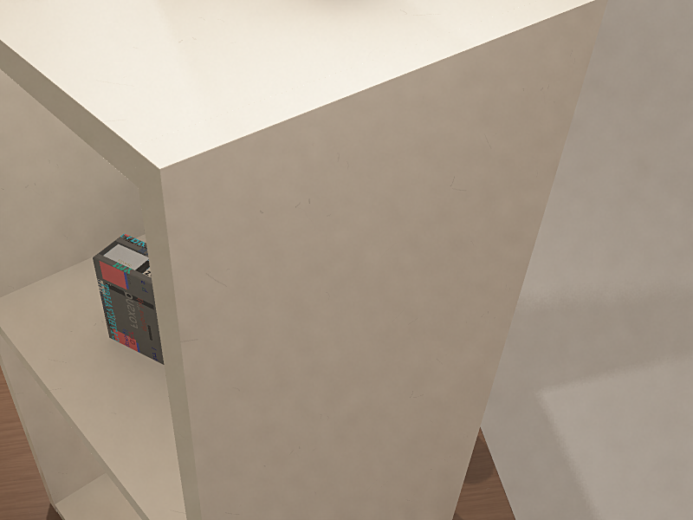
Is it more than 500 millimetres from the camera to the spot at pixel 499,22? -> Nope
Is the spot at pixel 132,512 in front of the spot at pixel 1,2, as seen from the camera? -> Nope
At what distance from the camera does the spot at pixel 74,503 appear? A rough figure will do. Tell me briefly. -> About 842 millimetres from the camera.
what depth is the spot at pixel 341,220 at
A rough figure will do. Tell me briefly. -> Approximately 336 millimetres.
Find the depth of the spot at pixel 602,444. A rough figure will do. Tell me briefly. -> I'd say 2056 millimetres.
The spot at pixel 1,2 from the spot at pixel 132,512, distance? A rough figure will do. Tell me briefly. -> Just about 649 millimetres.
